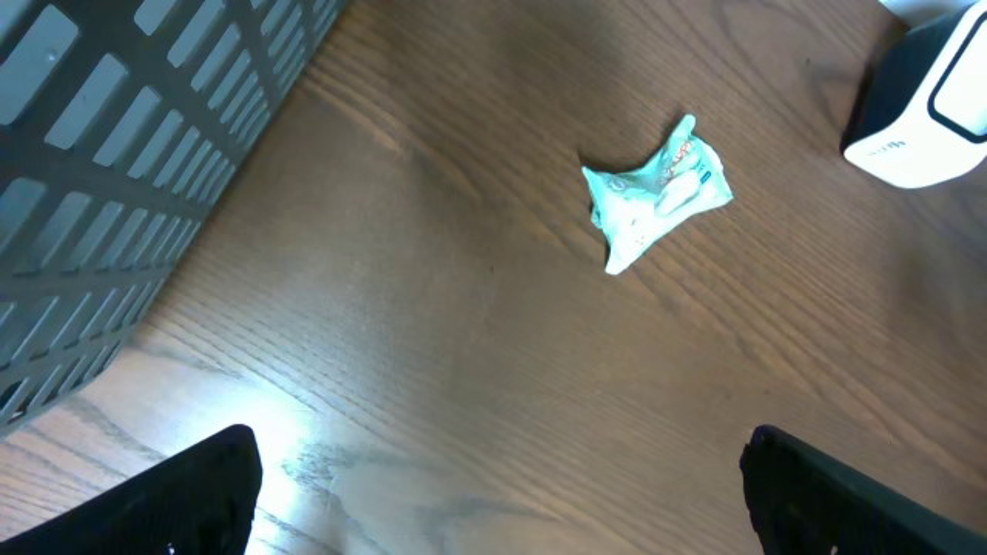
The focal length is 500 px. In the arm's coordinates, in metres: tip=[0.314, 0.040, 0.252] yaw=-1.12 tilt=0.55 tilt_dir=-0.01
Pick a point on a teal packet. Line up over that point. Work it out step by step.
Teal packet: at (645, 199)
Where the gripper would land: (394, 337)
Gap right in the picture ≈ 0.172 m
Gap up in the picture ≈ 0.101 m
Picture right, in the arm's axes = (cos(yaw), sin(yaw)) = (cos(-1.12), sin(-1.12)) = (0.436, -0.900)
Picture up, in the arm's axes = (-sin(yaw), cos(yaw)) = (0.900, 0.436)
Move = gap right · picture right + gap up · picture up = 0.172 · (0.436, -0.900) + 0.101 · (0.900, 0.436) = (0.166, -0.111) m
Goal = tip + move = (0.314, 0.040) + (0.166, -0.111) = (0.480, -0.071) m
Length of the move = √(0.166² + (-0.111)²) = 0.200 m
Lined up to begin with (within 0.02 m)? 0.200 ≥ 0.02, so no
